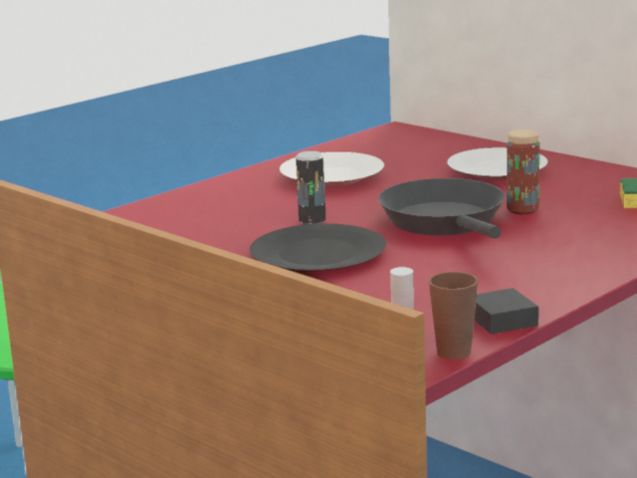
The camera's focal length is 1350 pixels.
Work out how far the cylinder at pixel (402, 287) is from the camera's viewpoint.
6.9 feet
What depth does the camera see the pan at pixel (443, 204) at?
8.7 feet
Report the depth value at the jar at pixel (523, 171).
8.3 feet
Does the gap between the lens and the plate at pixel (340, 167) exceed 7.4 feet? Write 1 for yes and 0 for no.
1
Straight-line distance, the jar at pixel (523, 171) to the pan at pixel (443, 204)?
0.6 feet
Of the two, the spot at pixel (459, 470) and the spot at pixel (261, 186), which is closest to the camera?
The spot at pixel (261, 186)
